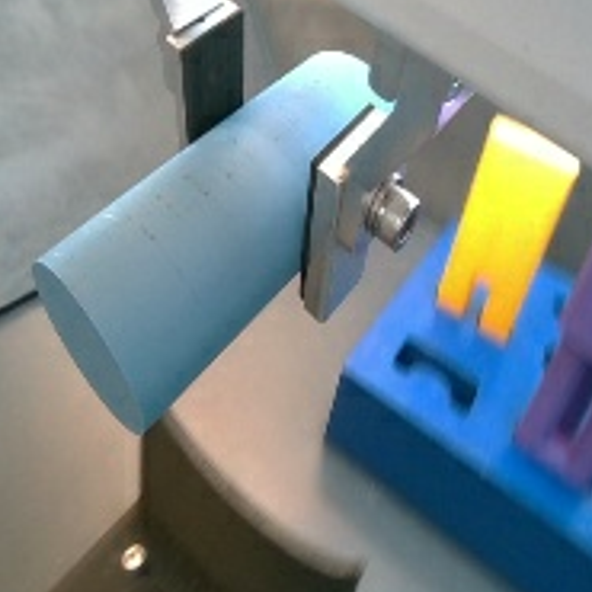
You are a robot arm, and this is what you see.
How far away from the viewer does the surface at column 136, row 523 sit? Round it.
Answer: ~26 centimetres
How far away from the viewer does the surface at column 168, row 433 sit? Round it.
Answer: ~24 centimetres
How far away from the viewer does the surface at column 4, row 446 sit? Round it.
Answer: ~28 centimetres
